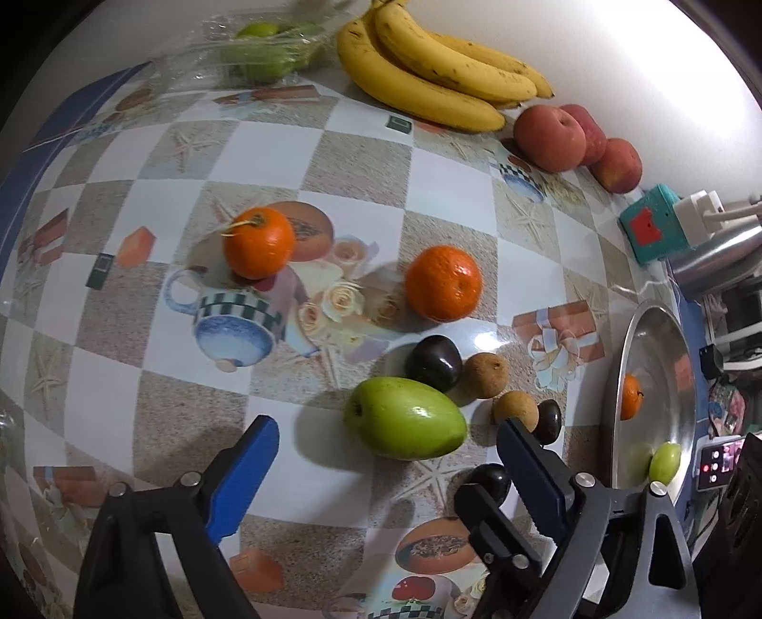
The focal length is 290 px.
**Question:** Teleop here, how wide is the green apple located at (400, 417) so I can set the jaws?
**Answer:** 34 millimetres.

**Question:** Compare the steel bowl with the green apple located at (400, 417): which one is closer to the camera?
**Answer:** The green apple.

